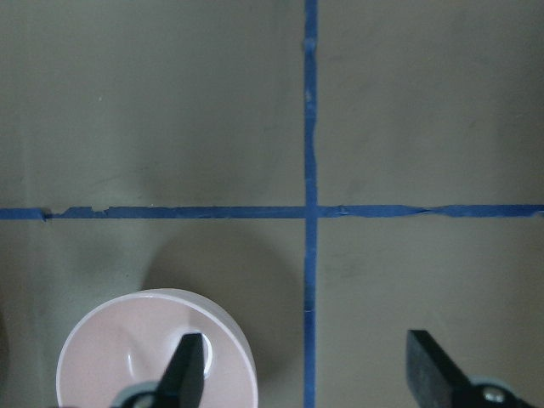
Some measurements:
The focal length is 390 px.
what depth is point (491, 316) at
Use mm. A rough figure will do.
313 mm
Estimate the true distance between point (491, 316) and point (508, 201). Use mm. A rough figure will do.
93 mm
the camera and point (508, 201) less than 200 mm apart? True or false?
false
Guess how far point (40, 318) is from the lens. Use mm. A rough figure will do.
354 mm
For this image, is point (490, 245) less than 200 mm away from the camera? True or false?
false
